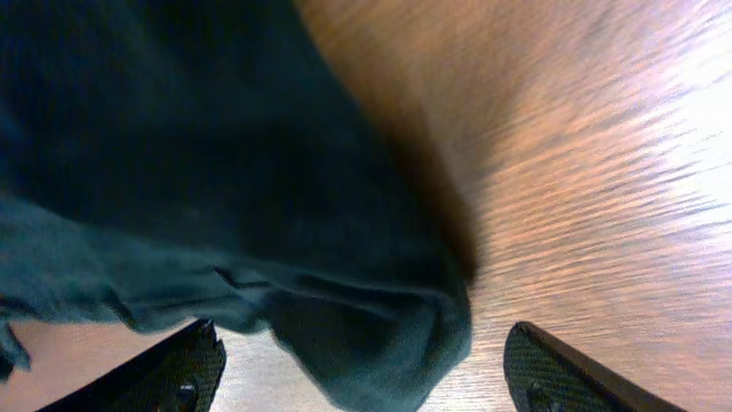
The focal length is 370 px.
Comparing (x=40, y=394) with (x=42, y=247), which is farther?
(x=40, y=394)

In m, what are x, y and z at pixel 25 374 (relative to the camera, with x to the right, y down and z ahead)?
(-0.320, 0.162, 0.351)

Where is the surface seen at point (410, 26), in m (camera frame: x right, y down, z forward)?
(0.010, -0.036, 0.076)

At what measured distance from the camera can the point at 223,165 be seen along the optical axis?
0.357ft

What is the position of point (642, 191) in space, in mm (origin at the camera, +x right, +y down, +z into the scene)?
(60, -3, 78)

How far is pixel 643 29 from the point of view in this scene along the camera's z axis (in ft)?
0.209

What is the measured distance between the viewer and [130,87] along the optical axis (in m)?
0.103

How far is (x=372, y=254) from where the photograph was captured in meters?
0.107

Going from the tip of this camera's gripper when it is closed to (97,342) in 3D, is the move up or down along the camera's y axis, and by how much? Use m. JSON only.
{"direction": "down", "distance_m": 0.055}

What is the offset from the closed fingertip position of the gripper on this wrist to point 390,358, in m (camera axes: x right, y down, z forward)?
(0.009, 0.017, 0.029)

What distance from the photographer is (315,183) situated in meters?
0.102

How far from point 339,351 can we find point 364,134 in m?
0.081

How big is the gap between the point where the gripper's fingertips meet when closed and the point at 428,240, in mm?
32

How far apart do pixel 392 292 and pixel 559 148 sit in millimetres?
61

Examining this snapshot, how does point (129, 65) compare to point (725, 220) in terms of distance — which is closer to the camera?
point (725, 220)

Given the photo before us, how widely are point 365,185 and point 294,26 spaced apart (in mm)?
41

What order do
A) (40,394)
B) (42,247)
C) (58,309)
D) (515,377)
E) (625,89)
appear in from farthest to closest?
(40,394)
(58,309)
(42,247)
(515,377)
(625,89)

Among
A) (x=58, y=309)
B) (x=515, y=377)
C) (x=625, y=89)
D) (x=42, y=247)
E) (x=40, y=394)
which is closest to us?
(x=625, y=89)

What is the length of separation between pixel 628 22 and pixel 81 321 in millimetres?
287

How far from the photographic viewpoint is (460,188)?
0.302ft

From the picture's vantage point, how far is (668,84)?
67 mm

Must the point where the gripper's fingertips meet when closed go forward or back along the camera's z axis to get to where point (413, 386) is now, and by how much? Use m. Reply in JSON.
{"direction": "forward", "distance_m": 0.038}

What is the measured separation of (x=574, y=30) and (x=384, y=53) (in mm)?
36

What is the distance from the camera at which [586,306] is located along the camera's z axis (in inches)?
3.91

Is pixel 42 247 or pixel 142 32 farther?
pixel 42 247

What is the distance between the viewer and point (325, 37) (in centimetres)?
8.2
